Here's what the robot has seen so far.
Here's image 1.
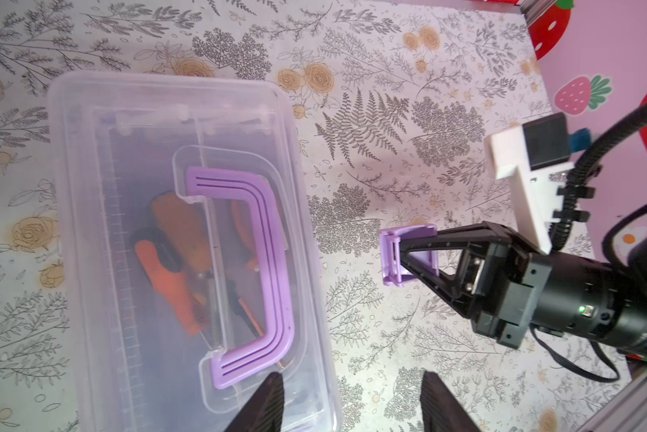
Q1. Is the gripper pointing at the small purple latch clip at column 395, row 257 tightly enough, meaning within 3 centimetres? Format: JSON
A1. {"result": false}

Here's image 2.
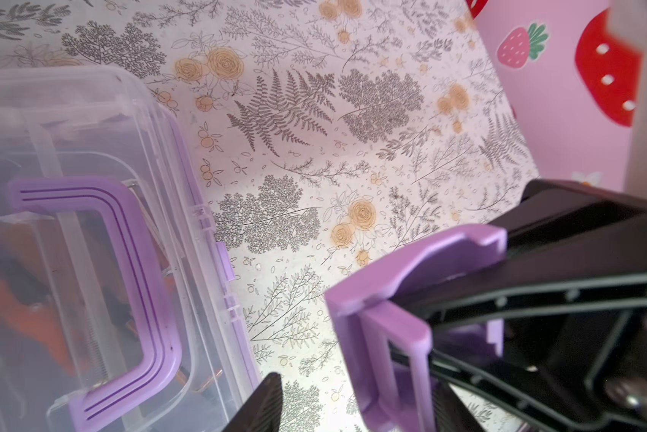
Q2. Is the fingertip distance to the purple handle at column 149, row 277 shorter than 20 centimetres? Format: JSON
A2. {"result": true}

